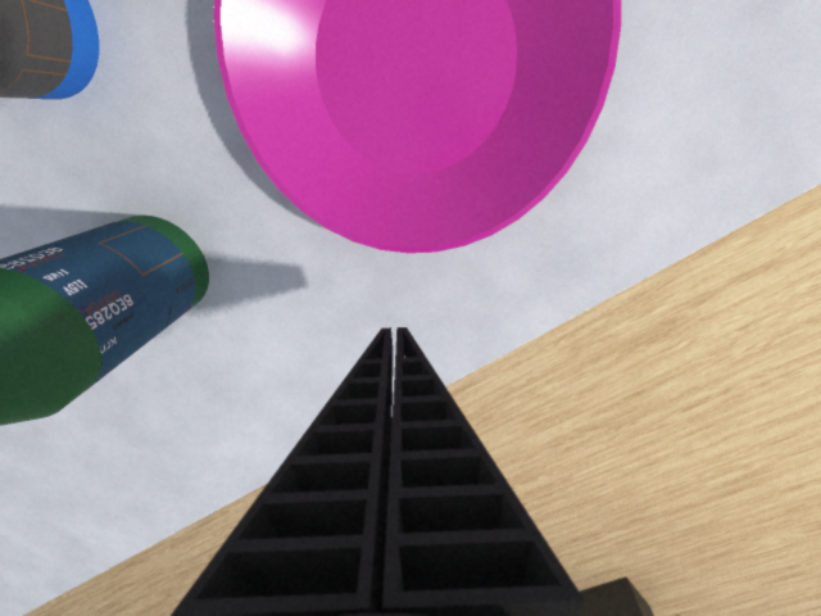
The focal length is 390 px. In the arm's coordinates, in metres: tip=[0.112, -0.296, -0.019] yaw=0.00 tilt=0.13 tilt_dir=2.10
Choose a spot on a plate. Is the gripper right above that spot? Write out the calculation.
Plate: pixel (416, 107)
Spot straight below the gripper: (405, 282)
Error right in the image ≈ 0.011 m
Error up in the image ≈ 0.090 m
Image right, in the arm's axes = (cos(yaw), sin(yaw)) = (cos(0.00), sin(0.00)) = (1.000, 0.000)
Image up, in the arm's axes = (-sin(yaw), cos(yaw)) = (0.000, 1.000)
Move = error right × image right + error up × image up = 0.011 × (1.000, 0.000) + 0.090 × (0.000, 1.000) = (0.011, 0.090) m
Goal = tip + move = (0.112, -0.296) + (0.011, 0.090) = (0.123, -0.206) m
Distance to move = √(0.011² + 0.090²) = 0.091 m
Lined up (within 0.02 m)? 0.091 ≥ 0.02, so no
